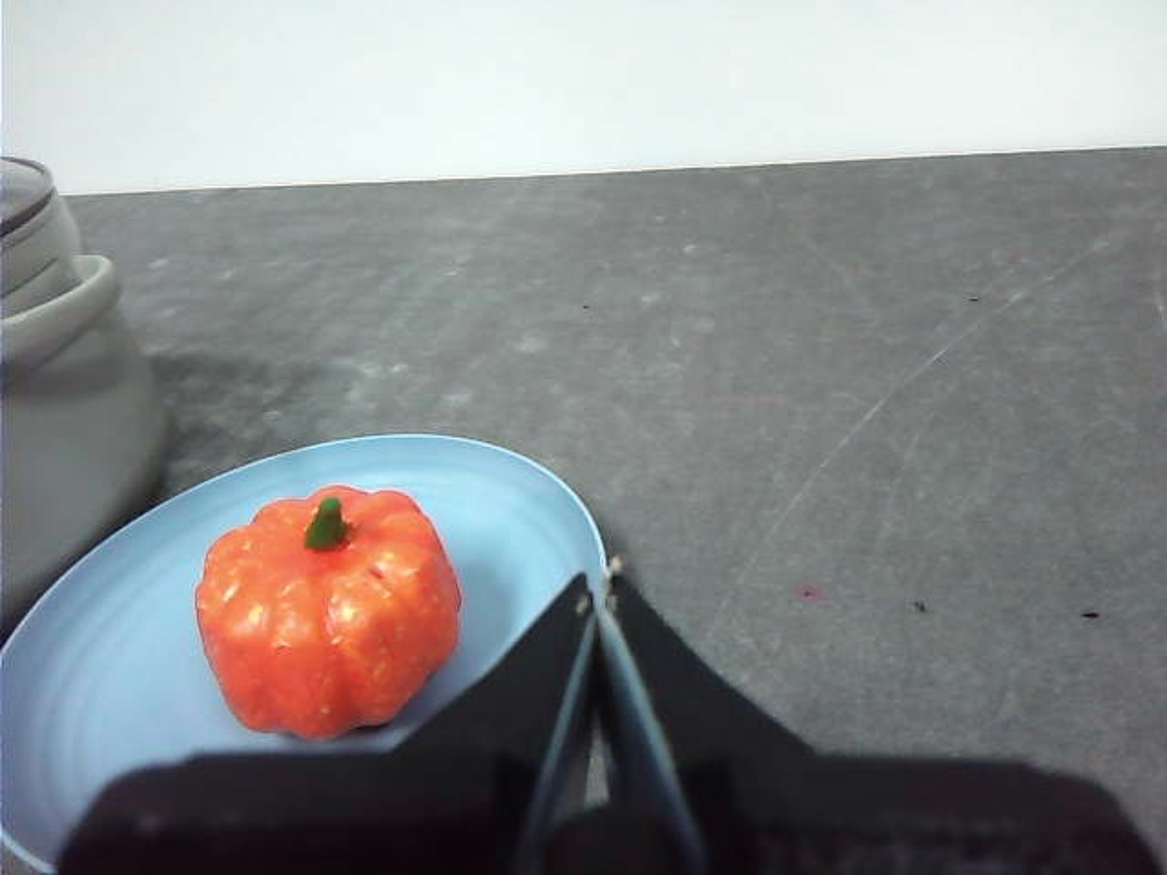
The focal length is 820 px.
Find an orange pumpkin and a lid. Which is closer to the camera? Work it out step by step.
Orange pumpkin: at (325, 600), depth ≈ 23.2 cm
Lid: at (26, 183), depth ≈ 33.6 cm
Depths: 23.2 < 33.6
Closer to the camera: orange pumpkin
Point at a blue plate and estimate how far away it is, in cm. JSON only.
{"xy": [106, 682], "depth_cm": 28.3}
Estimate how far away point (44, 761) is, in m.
0.253
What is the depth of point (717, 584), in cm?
29.9
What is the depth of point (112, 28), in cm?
75.4
